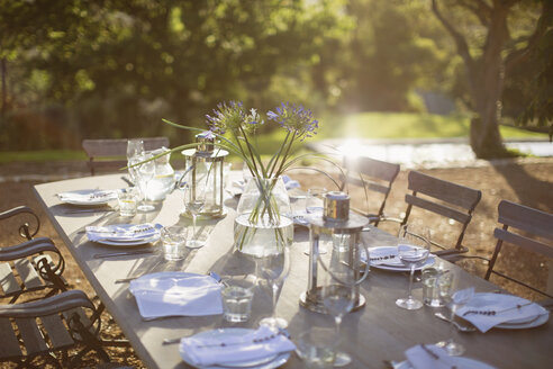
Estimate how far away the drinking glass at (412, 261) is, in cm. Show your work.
Endpoints: (407, 224), (403, 309)
Physical size ≈ 34.4 cm
Apparent size = √((407 − 403)² + (309 − 224)²) = 85 px
Focal length ≈ 580 px
Distance = focal length × physical size ÷ apparent size = 580 × 34.4 ÷ 85 = 234.7 cm
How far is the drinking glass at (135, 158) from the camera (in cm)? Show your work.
Endpoints: (136, 138), (134, 184)
Physical size ≈ 28.1 cm
Apparent size = √((136 − 134)² + (184 − 138)²) = 46 px
Distance = focal length × physical size ÷ apparent size = 580 × 28.1 ÷ 46 = 354.3 cm
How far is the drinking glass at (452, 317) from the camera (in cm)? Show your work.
Endpoints: (456, 291), (454, 355)
Physical size ≈ 21.3 cm
Apparent size = √((456 − 454)² + (355 − 291)²) = 64 px
Distance = focal length × physical size ÷ apparent size = 580 × 21.3 ÷ 64 = 193.0 cm
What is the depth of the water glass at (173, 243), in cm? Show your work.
Endpoints: (173, 225), (173, 261)
Physical size ≈ 15.9 cm
Apparent size = 261 − 225 = 36 px
Distance = focal length × physical size ÷ apparent size = 580 × 15.9 ÷ 36 = 256.2 cm
